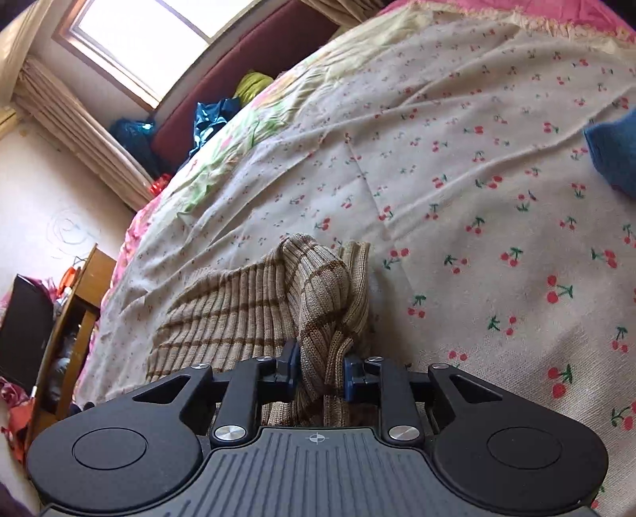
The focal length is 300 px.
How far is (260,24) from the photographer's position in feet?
4.580

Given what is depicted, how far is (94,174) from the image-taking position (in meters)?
1.958

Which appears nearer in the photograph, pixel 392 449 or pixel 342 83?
pixel 392 449

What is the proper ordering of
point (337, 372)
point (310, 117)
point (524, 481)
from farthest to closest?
point (310, 117), point (337, 372), point (524, 481)

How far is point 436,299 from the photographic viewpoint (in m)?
0.149

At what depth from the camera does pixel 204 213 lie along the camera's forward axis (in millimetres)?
516

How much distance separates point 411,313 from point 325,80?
1.745 ft

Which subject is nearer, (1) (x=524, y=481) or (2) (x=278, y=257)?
(1) (x=524, y=481)

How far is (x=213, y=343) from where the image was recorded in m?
0.171

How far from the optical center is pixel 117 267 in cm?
103.9

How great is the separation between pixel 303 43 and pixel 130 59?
146.7cm

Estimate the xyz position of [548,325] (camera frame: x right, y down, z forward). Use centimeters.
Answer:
(10.3, 2.2, 10.2)

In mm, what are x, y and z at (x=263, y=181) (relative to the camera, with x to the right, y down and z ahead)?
(-76, -130, 392)

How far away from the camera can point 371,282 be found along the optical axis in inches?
7.08

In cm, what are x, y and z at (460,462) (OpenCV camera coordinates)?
(2.8, 3.7, 4.5)

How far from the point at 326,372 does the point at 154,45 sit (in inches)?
104.81

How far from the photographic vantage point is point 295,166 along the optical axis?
0.361 meters

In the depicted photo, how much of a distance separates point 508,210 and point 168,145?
2.411 metres

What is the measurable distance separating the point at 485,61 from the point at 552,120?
0.131m

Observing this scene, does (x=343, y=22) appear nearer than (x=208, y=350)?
No

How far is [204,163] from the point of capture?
83.8 centimetres

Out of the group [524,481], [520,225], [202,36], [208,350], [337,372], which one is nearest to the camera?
[524,481]

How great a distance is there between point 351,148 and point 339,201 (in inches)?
3.37
